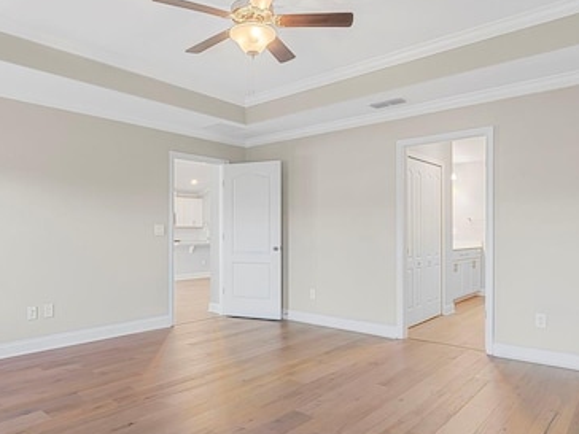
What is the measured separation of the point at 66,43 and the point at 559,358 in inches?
202

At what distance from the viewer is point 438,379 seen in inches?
135

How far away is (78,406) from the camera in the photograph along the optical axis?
279 cm

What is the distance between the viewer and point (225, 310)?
5.99 meters

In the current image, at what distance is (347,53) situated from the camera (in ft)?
12.9

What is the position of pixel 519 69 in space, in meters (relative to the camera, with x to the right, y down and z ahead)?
(1.89, -1.21, 3.64)

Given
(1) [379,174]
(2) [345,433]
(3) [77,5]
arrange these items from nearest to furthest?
(2) [345,433], (3) [77,5], (1) [379,174]

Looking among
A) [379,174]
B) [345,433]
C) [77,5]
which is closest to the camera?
[345,433]

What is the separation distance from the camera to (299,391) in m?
3.11

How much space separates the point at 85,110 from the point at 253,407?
3566mm

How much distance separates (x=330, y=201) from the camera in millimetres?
5427

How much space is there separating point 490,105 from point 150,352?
416 cm

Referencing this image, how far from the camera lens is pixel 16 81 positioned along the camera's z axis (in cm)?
371

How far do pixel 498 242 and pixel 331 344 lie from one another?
77.0 inches

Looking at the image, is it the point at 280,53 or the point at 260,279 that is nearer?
the point at 280,53

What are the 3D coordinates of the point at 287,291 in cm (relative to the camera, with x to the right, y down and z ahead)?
(-5, 106, 581)

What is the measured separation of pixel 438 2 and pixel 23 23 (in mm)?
3133

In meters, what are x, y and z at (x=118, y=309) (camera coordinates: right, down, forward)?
(-1.99, 1.08, 4.73)

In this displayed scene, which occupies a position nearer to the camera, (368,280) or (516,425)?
(516,425)

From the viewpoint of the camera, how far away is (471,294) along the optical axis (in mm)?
7775

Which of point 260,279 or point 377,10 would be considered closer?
point 377,10

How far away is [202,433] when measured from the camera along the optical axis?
2.43 m

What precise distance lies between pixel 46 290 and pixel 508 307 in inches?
180
